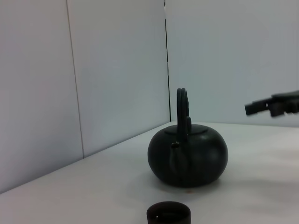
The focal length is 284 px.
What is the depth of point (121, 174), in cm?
53.9
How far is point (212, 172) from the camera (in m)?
0.441
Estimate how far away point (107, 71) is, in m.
0.708
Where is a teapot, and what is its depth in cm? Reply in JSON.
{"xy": [188, 159], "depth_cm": 42.8}
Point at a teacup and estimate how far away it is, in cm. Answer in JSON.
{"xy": [168, 215], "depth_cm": 34.7}
